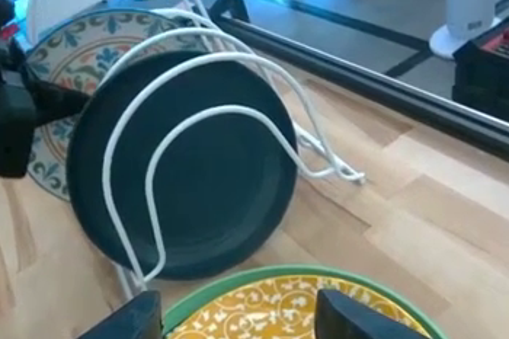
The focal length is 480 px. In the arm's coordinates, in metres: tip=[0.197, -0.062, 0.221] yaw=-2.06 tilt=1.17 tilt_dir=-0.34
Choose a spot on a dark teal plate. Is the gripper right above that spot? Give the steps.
Dark teal plate: at (185, 178)
Where the gripper would land: below the image
Offset right in the image: about -0.082 m
Offset up in the image: about 0.243 m
Image right, in the arm's axes = (cos(yaw), sin(yaw)) = (cos(-2.06), sin(-2.06)) = (-0.470, -0.883)
Image up, in the arm's axes = (-sin(yaw), cos(yaw)) = (0.883, -0.470)
Move = offset right * image right + offset up * image up = -0.082 * (-0.470, -0.883) + 0.243 * (0.883, -0.470) = (0.253, -0.042) m
Target = tip + move = (0.197, -0.062) + (0.253, -0.042) = (0.450, -0.104) m
Length of the move = sqrt(0.253^2 + (-0.042)^2) = 0.256 m
Lined up (within 0.02 m)? 0.256 >= 0.02, so no
